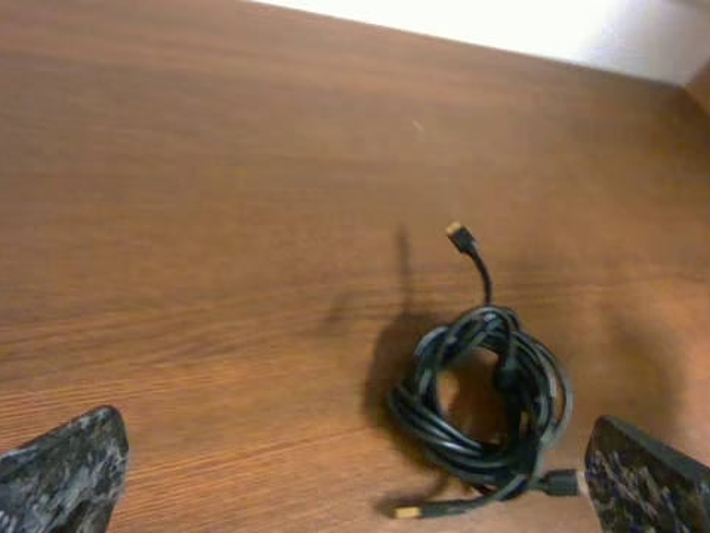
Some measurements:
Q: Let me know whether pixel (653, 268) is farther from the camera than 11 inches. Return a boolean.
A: true
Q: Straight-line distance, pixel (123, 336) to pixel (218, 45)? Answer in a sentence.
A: The 3D distance between pixel (123, 336) and pixel (218, 45) comes to 12.4 inches.
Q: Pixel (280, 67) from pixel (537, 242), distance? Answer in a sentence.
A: The distance of pixel (280, 67) from pixel (537, 242) is about 12.0 inches.
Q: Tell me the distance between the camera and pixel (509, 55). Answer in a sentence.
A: Along the camera's viewing axis, pixel (509, 55) is 27.5 inches out.
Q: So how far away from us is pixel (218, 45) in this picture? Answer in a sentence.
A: The image puts pixel (218, 45) at a depth of 18.2 inches.
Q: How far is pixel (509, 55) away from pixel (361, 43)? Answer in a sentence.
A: Going straight from pixel (509, 55) to pixel (361, 43) covers 10.3 inches.
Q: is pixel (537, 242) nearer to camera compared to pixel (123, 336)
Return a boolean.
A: false
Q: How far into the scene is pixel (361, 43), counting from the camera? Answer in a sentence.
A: In camera coordinates, pixel (361, 43) has a depth of 22.1 inches.
